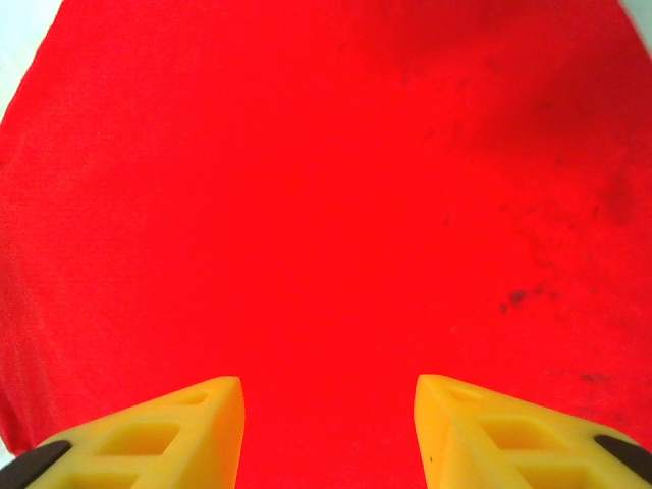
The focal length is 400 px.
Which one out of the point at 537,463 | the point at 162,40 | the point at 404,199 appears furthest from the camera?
the point at 162,40

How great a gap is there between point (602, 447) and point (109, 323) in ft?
0.989

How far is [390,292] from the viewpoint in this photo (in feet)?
0.599

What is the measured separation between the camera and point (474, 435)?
0.207 feet

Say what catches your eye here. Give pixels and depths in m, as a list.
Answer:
- red cloth (326, 183): 0.195 m

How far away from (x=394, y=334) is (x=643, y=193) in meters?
0.107

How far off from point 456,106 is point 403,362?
11.2 centimetres

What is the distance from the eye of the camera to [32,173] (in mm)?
313

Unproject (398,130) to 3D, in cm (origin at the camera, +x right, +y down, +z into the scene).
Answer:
(3.2, -4.8, 16.7)

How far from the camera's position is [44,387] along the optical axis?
0.337 metres

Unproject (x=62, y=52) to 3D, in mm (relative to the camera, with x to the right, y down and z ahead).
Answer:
(-171, -128, 262)

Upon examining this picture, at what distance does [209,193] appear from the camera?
0.775 ft

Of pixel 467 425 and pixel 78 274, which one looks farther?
pixel 78 274

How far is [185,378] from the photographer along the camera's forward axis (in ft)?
0.840

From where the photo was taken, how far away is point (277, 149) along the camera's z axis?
0.677 ft

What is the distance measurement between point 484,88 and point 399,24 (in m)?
0.042

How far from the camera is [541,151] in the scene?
13.7 cm

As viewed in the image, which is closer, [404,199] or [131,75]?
[404,199]
